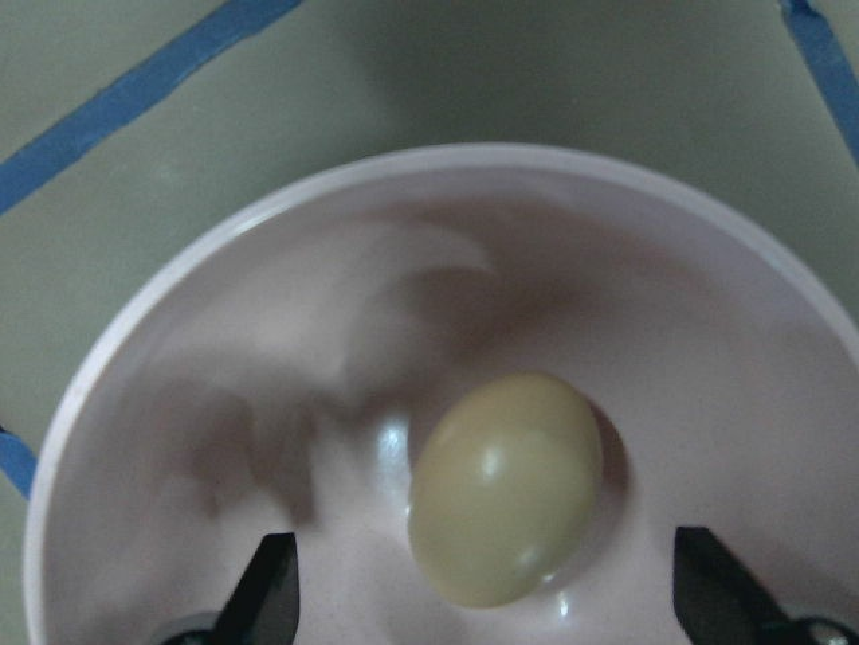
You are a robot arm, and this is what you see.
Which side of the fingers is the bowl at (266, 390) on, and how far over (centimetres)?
For the bowl at (266, 390): 5.2 centimetres left.
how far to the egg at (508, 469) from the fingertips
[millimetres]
38 millimetres.
